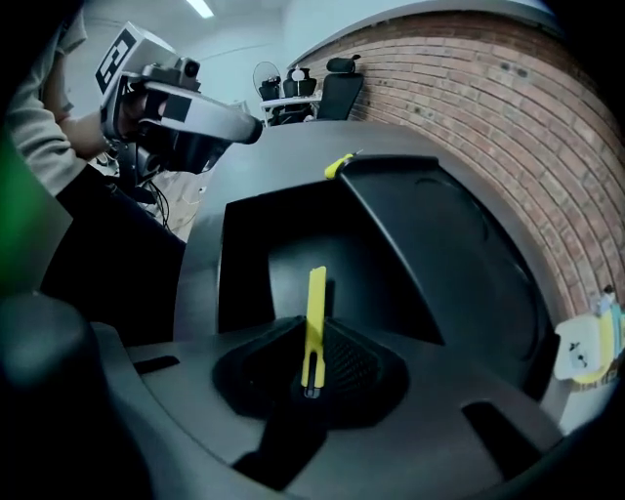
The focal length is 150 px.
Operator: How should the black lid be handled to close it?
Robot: Lift its free edge and swing it over
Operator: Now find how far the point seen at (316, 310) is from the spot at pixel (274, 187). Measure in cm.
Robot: 20.5 cm
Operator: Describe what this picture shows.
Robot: A wide-angle view from a gripper shows a thin yellow object in front of an open black case on a dark table, with a person holding a similar device on the left and a brick wall on the right.
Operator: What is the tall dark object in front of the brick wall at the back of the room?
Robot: A black office chair
